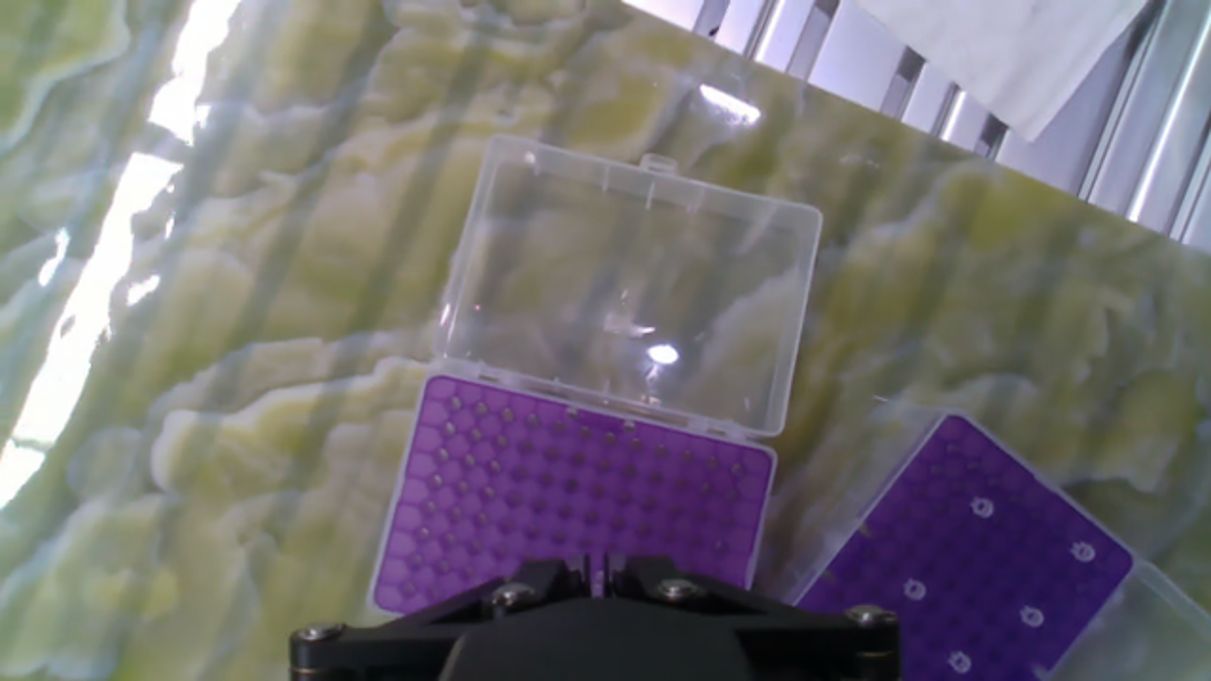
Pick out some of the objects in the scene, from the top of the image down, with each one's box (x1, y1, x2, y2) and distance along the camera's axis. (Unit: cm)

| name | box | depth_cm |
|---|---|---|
| purple pipette tip box | [371, 375, 774, 613] | 28.4 |
| purple pipette tip box | [797, 416, 1133, 681] | 28.4 |

